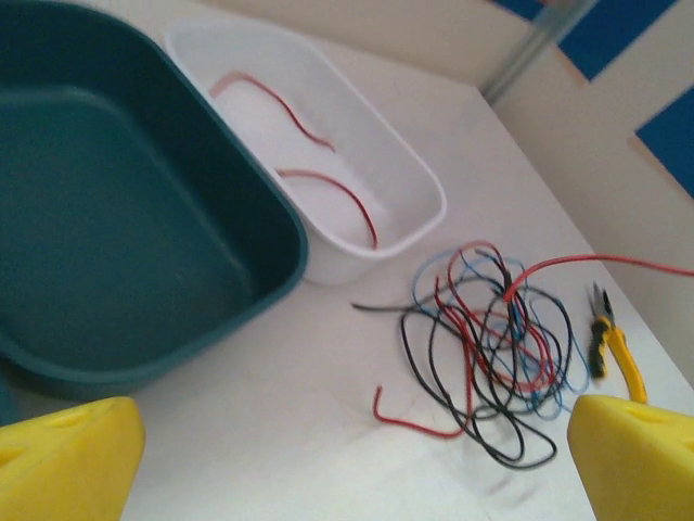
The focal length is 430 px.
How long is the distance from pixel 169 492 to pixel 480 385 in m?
0.251

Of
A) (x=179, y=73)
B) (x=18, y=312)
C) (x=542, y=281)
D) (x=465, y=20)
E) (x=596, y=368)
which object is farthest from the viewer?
(x=465, y=20)

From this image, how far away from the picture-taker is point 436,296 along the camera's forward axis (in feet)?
1.252

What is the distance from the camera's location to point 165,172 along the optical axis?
0.312m

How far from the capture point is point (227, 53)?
0.379 meters

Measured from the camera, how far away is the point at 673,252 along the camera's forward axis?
24.07 inches

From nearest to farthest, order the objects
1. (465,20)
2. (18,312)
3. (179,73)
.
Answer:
(18,312), (179,73), (465,20)

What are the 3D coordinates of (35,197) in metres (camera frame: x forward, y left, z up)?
(0.255, 0.189, 0.038)

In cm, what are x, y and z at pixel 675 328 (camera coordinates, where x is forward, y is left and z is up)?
(61.4, -47.6, -10.0)

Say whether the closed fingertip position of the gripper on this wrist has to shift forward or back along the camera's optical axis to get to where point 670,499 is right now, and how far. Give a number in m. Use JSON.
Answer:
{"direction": "back", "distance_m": 0.028}

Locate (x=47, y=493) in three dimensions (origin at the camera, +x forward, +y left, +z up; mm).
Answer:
(67, 48, -37)

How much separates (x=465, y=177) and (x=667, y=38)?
1.225 ft

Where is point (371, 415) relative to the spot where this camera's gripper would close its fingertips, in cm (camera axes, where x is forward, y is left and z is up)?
(19.6, -1.5, -7.1)

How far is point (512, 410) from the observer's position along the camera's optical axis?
35.6 centimetres

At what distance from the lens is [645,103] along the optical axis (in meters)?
0.631

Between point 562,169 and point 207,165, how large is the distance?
64.5 cm

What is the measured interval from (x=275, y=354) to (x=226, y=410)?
0.049m

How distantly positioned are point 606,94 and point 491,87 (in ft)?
0.653

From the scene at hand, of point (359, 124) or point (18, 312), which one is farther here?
point (359, 124)

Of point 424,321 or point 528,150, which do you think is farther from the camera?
point 528,150

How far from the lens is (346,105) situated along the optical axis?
408 millimetres

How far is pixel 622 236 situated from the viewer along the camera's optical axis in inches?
26.07

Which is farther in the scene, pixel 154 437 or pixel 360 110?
pixel 360 110

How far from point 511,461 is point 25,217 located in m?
0.372

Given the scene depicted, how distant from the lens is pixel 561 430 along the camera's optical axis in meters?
0.377

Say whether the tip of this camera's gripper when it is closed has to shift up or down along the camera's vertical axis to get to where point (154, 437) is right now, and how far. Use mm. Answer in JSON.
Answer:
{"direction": "down", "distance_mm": 57}

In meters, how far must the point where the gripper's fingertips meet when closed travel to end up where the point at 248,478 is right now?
0.170
